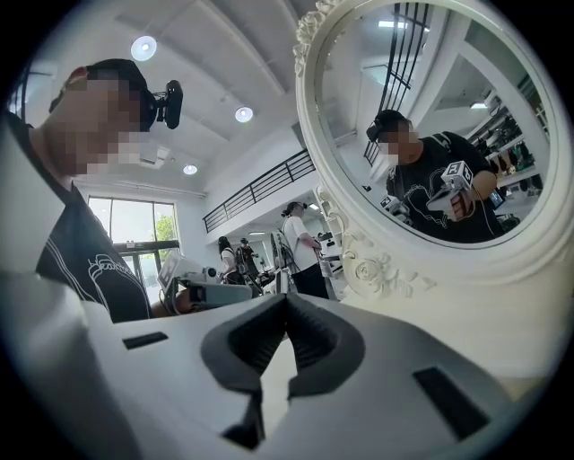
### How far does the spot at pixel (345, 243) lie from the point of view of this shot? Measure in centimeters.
Looks like 33.6 cm.

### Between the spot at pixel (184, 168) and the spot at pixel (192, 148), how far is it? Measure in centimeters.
About 85.4 cm.

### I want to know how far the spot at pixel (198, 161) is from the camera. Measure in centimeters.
That's 447.9 cm.

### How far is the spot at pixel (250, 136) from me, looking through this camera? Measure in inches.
Roughly 168.7 in from the viewpoint.

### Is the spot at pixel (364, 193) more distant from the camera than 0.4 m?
No

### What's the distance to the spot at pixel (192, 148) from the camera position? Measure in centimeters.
The depth is 389.5 cm.

